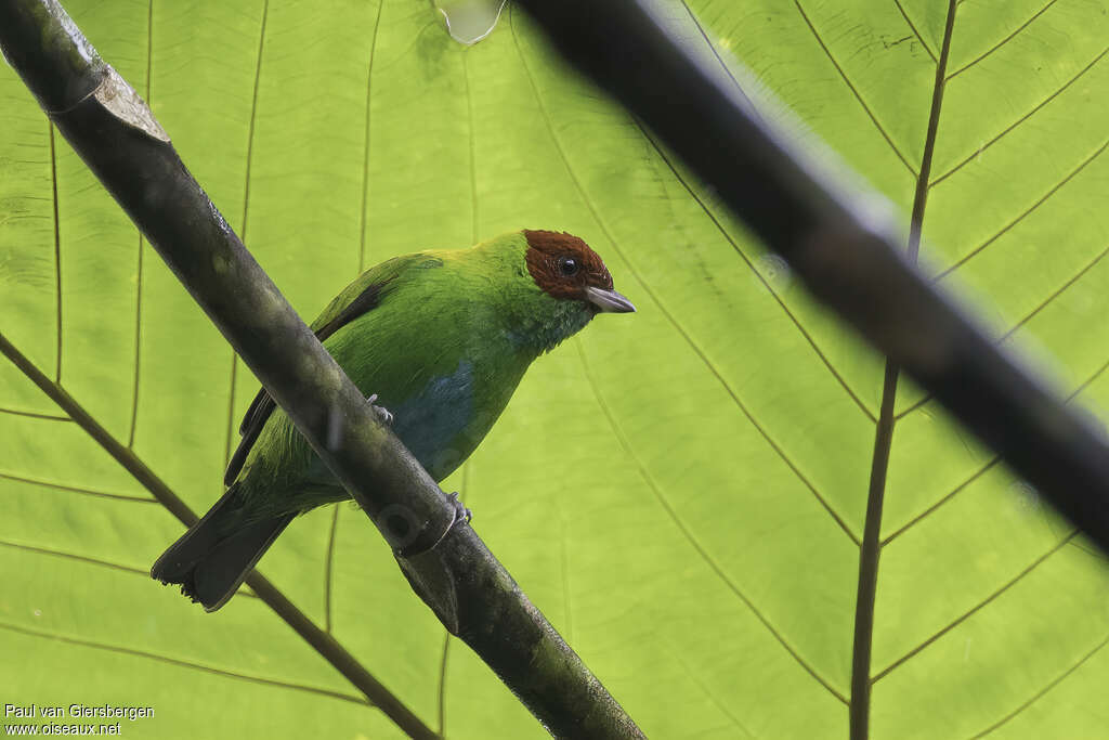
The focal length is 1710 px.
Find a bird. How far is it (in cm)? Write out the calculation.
Position in the image: (407, 375)
Endpoints: (154, 579), (581, 238)
Size in pixels = √((581 − 154)² + (579 − 238)²) = 546 px
Physical size ≈ 12.0 cm
Distance = focal length × physical size ÷ size in pixels = 1710 × 12.0 ÷ 546 = 37.6 cm
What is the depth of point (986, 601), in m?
0.34
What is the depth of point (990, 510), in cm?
34.3
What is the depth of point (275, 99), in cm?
35.1
